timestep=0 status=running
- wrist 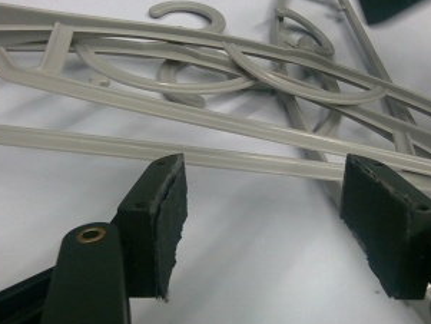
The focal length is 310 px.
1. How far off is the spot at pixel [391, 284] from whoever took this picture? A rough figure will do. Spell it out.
seven centimetres
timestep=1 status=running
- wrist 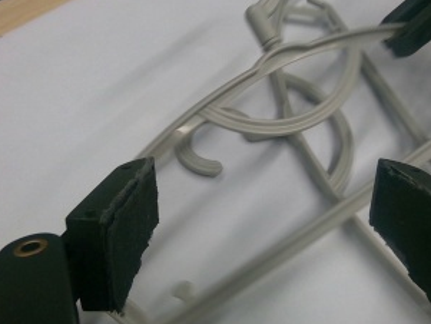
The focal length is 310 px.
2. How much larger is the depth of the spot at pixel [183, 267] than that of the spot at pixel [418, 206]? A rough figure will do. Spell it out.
eleven centimetres
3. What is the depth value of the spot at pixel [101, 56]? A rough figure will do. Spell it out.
thirty centimetres
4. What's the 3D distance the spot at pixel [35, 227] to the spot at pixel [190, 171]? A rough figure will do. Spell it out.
ten centimetres
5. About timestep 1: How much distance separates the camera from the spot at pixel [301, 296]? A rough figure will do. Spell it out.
eighteen centimetres
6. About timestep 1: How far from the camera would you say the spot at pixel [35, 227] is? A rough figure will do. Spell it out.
twenty centimetres
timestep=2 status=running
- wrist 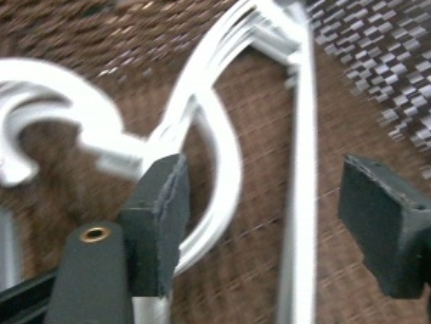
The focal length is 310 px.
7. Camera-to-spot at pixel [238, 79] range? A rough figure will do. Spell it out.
twenty-eight centimetres
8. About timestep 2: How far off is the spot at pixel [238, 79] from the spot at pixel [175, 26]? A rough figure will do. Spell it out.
seven centimetres
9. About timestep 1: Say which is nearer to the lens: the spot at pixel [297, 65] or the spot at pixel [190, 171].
the spot at pixel [190, 171]
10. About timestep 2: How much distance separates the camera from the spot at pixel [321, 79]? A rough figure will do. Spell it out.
twenty-eight centimetres
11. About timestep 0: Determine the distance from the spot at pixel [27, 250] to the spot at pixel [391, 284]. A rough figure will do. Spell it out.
fifteen centimetres
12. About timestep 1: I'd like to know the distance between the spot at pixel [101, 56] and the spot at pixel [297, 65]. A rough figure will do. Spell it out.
nineteen centimetres
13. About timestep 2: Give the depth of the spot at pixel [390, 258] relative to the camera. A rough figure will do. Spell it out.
seven centimetres
